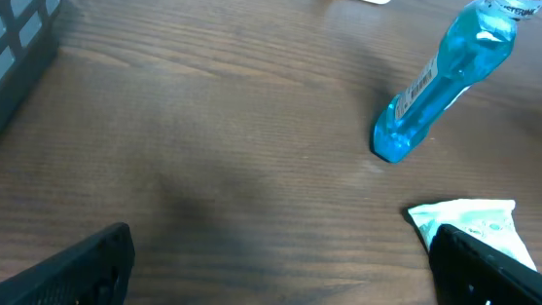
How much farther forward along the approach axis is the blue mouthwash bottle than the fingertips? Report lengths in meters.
~0.124 meters
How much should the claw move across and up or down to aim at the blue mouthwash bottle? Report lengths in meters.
0.121 meters right / 0.031 meters up
